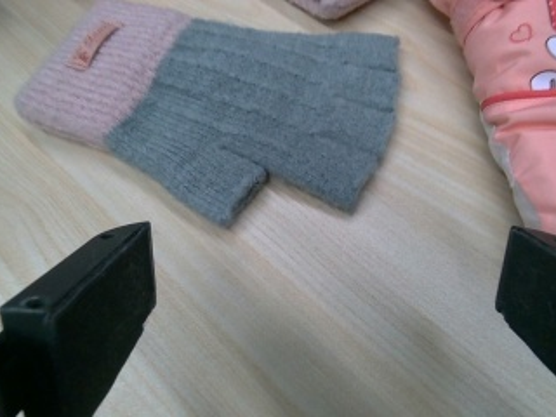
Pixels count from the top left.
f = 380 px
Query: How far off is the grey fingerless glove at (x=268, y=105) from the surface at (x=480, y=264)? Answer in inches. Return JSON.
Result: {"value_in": 4}
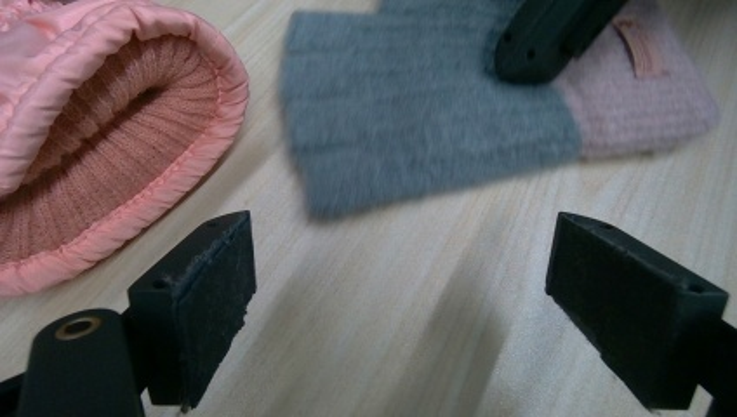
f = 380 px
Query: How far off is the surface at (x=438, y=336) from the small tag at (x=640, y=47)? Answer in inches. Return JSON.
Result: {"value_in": 6}
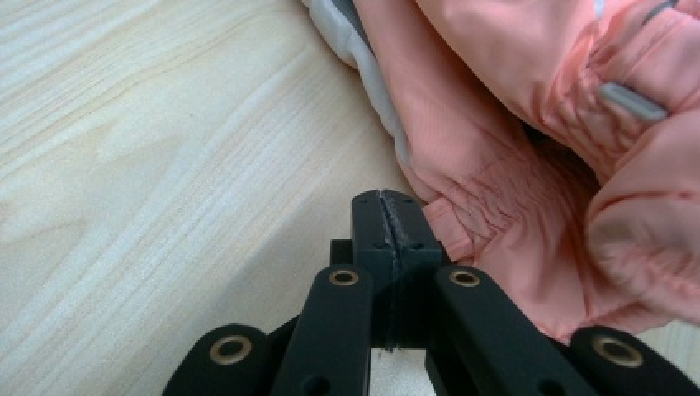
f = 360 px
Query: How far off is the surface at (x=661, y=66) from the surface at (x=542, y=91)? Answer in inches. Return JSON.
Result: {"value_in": 1}
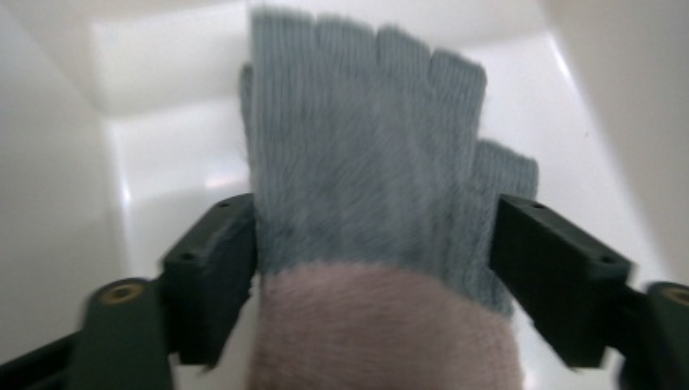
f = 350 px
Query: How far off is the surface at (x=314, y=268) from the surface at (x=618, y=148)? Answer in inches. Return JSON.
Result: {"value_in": 6}
